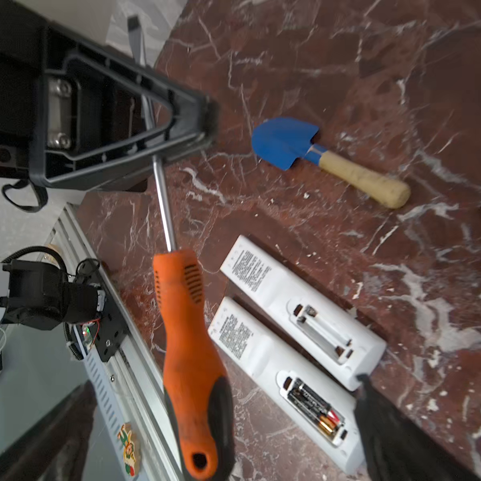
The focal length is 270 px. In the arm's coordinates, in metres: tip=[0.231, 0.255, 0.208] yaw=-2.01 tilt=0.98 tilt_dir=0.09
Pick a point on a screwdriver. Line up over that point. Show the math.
Screwdriver: pixel (197, 386)
Where the gripper would land: (344, 364)
Offset right in the image: about -0.020 m
Offset up in the image: about 0.000 m
Image right, in the arm's axes = (cos(yaw), sin(yaw)) = (cos(-2.01), sin(-2.01)) = (-0.425, -0.905)
Image up, in the arm's axes = (-sin(yaw), cos(yaw)) = (0.905, -0.425)
Move = offset right * image right + offset up * image up = -0.020 * (-0.425, -0.905) + 0.000 * (0.905, -0.425) = (0.009, 0.018) m
Goal = tip + move = (0.231, 0.255) + (0.009, 0.018) = (0.240, 0.273) m
Distance to move = sqrt(0.009^2 + 0.018^2) = 0.02012 m
Lined up before moving (within 0.02 m)? 0.02012 >= 0.02, so no
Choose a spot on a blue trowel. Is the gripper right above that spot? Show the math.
Blue trowel: pixel (283, 136)
Where the gripper would land: (344, 364)
Offset right in the image: about -0.040 m
Offset up in the image: about 0.245 m
Image right, in the arm's axes = (cos(yaw), sin(yaw)) = (cos(-2.01), sin(-2.01)) = (-0.425, -0.905)
Image up, in the arm's axes = (-sin(yaw), cos(yaw)) = (0.905, -0.425)
Move = offset right * image right + offset up * image up = -0.040 * (-0.425, -0.905) + 0.245 * (0.905, -0.425) = (0.239, -0.068) m
Goal = tip + move = (0.231, 0.255) + (0.239, -0.068) = (0.470, 0.187) m
Distance to move = sqrt(0.239^2 + (-0.068)^2) = 0.248 m
Lined up (within 0.02 m)? 0.248 >= 0.02, so no
